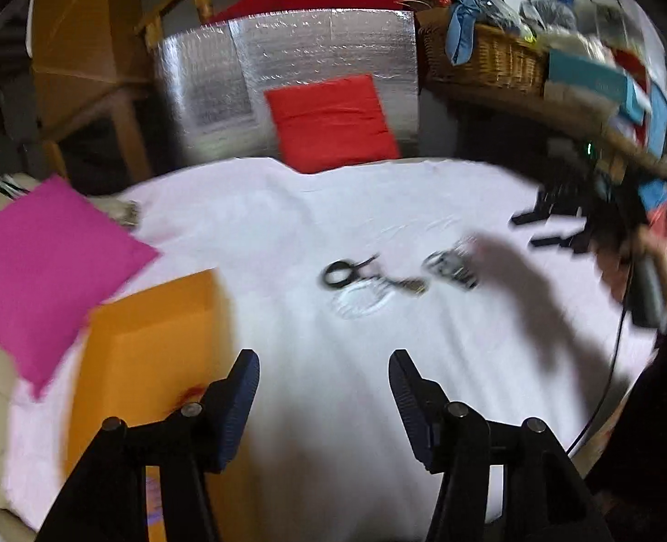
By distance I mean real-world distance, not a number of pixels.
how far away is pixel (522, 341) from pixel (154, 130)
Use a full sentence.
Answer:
Measured in 3D, the distance from pixel (154, 130) to pixel (522, 341) is 118.8 cm.
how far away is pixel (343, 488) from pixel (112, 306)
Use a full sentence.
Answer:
Measured in 3D, the distance from pixel (112, 306) to pixel (343, 488) is 34.2 cm.
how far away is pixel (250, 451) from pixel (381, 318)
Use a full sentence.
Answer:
Measured in 3D, the distance from pixel (381, 318) to pixel (250, 451) is 20.2 cm.
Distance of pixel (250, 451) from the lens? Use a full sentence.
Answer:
The camera is separated from pixel (250, 451) by 20.8 cm.
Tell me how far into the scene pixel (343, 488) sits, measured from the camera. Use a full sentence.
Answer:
Pixel (343, 488) has a depth from the camera of 18.2 cm.
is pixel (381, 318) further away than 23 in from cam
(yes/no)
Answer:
no
